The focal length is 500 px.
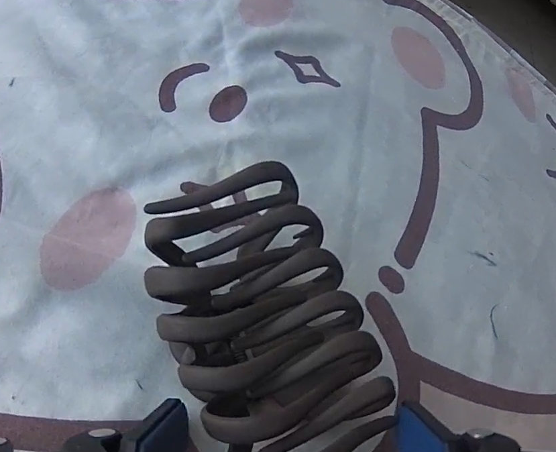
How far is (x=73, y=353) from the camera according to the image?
0.156m

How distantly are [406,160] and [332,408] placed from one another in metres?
0.162

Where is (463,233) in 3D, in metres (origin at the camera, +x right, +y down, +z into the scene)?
(0.100, 0.002, 0.259)

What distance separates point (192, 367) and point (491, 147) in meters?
0.257

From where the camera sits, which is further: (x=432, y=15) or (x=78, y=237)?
(x=432, y=15)

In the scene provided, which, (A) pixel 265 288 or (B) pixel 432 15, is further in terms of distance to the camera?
(B) pixel 432 15

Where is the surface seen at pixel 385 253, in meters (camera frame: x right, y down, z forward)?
(0.050, 0.012, 0.230)

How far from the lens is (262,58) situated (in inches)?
9.84

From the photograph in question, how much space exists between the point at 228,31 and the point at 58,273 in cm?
15.4

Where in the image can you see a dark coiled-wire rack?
(267, 314)

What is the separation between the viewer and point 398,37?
0.308 metres

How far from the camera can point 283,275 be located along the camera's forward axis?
15.4cm

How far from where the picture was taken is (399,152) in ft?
0.863

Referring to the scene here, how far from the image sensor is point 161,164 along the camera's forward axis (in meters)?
0.201

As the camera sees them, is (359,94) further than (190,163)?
Yes

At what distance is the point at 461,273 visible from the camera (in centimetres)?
24.6

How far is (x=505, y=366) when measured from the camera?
23.4 centimetres

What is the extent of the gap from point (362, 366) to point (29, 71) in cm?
18.3
